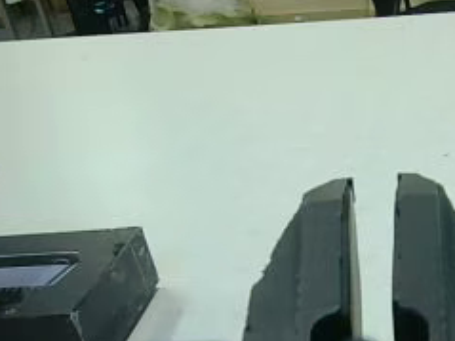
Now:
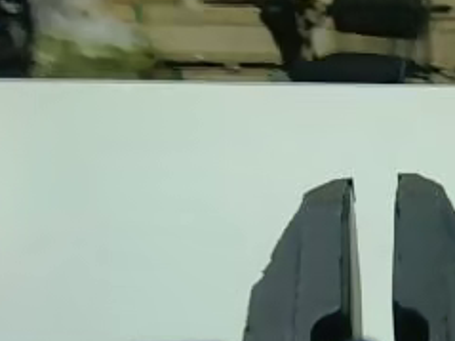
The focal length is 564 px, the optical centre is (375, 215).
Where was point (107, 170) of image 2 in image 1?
[233, 97]
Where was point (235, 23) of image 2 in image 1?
out of view
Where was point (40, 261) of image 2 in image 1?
[186, 168]
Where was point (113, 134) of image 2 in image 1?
[233, 68]
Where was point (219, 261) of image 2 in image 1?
[346, 163]
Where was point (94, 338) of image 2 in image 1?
[242, 223]
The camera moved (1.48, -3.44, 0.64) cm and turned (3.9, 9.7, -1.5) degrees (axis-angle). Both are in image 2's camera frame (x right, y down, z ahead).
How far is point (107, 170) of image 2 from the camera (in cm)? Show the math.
Match in image 1: (233, 97)
Lens distortion: small
Corrected for the turn = (233, 97) rotated by (-3.9, -9.7, 1.5) degrees = (131, 126)
Disparity in y = 126 - 170 = -44 px
Pixels from centre = 126 - 215 = -89 px
Depth = (focal length * move down - pixels from centre * move ahead) / disparity = (564 * (-3.44) - (-89) * 0.64) / (-44) = (-1940.16 - (-56.96)) / (-44) = -1883.2 / (-44) = 42.8 cm
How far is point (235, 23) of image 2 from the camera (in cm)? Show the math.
Match in image 1: out of view, so can't triangulate
Estimated depth: about 271.3 cm
